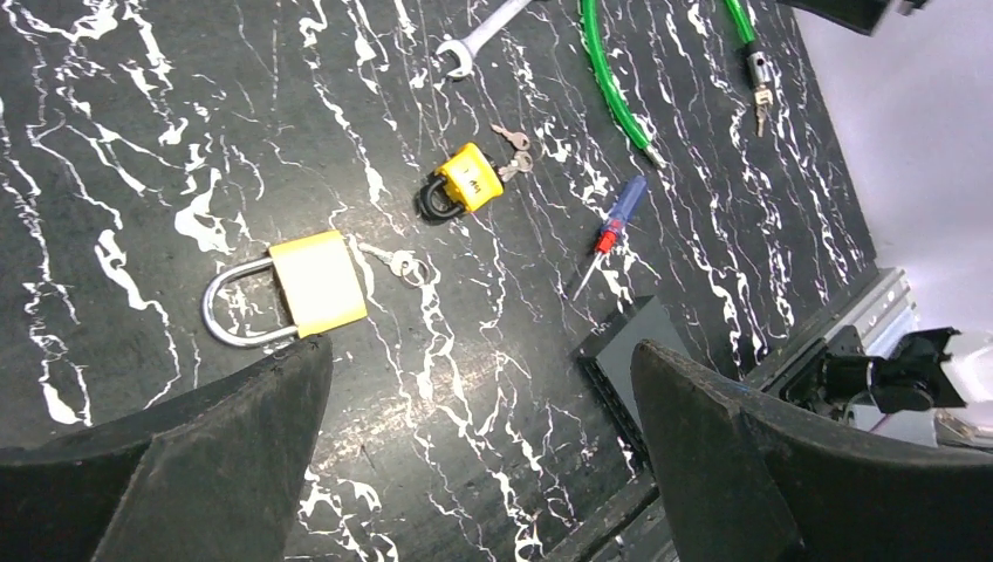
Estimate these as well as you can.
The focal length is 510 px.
Which side of the frame, left or right, holds the padlock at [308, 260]? left
To put the padlock dead centre, is aiming the camera a bit more to the left the correct fix? yes
